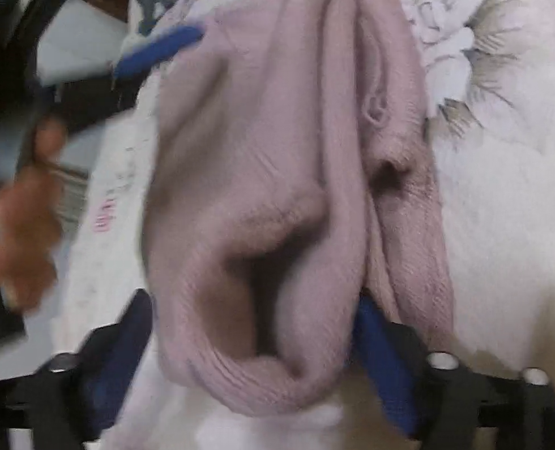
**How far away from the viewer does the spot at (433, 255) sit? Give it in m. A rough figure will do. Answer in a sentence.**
The spot at (433, 255) sits 0.12 meters from the camera.

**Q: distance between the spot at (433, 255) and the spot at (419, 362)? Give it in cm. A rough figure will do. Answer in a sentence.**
The spot at (419, 362) lies at a distance from the spot at (433, 255) of about 5 centimeters.

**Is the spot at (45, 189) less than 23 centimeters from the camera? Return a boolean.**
True

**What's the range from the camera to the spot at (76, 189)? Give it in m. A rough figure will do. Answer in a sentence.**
From the viewpoint of this photo, the spot at (76, 189) is 1.48 meters away.

